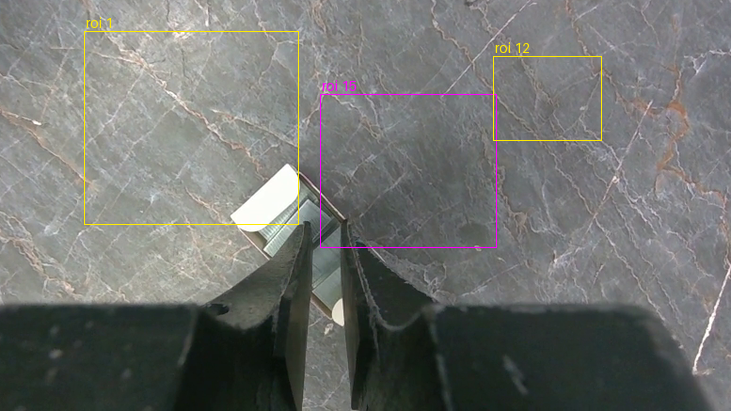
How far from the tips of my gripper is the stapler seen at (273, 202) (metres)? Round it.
About 0.02 m straight-line.
